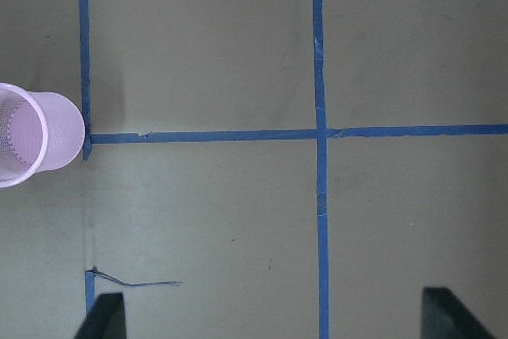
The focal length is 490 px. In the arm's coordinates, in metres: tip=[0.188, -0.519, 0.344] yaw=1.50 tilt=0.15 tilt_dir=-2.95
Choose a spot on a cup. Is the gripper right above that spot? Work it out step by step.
Cup: at (14, 133)
Going straight down, the gripper lands at: (262, 195)
Gap right in the image: about -0.261 m
Gap up in the image: about 0.069 m
Image right, in the arm's axes = (cos(yaw), sin(yaw)) = (cos(1.50), sin(1.50)) = (0.071, 0.997)
Image up, in the arm's axes = (-sin(yaw), cos(yaw)) = (-0.997, 0.071)
Move = gap right * image right + gap up * image up = -0.261 * (0.071, 0.997) + 0.069 * (-0.997, 0.071) = (-0.087, -0.255) m
Goal = tip + move = (0.188, -0.519) + (-0.087, -0.255) = (0.101, -0.774) m
Distance to move = sqrt((-0.087)^2 + (-0.255)^2) = 0.269 m
Lined up (within 0.02 m)? 0.269 >= 0.02, so no
